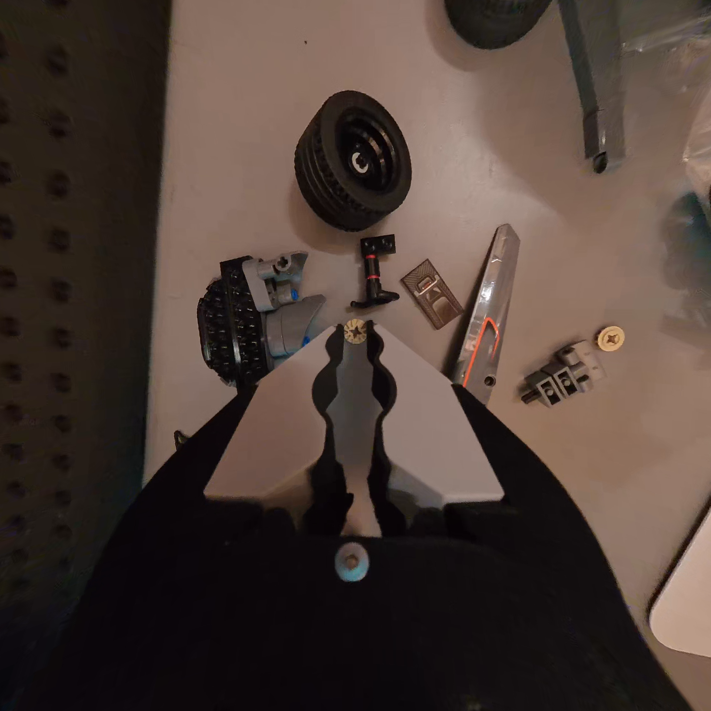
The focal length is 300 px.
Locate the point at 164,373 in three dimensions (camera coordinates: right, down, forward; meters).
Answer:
(-0.104, 0.010, 0.162)

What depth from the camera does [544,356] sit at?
6.18 inches

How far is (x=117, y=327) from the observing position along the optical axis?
142mm

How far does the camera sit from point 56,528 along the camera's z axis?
0.160 metres

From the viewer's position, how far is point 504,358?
0.158m

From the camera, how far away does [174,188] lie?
141mm

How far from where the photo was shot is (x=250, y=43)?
128 mm

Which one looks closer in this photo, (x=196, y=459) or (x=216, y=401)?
(x=196, y=459)

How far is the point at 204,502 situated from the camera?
0.203ft

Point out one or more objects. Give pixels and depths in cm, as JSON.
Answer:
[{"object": "black wheel", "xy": [354, 161], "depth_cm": 11.6}, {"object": "grey pointed panel", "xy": [484, 307], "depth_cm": 14.4}]

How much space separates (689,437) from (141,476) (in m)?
0.311

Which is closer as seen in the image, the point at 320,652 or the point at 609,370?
the point at 320,652

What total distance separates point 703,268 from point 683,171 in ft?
0.154

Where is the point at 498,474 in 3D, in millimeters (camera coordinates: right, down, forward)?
(33, 27, 68)

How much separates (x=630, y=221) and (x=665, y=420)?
0.109 meters

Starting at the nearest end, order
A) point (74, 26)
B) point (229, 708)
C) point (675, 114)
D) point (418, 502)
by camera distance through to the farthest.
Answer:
point (229, 708) → point (418, 502) → point (74, 26) → point (675, 114)

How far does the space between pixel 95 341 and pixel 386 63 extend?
0.180 metres

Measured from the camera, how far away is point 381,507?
0.581 feet
